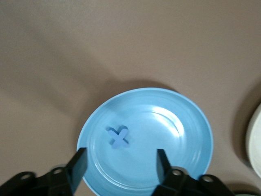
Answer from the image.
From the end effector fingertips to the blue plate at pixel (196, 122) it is 0.128 m.
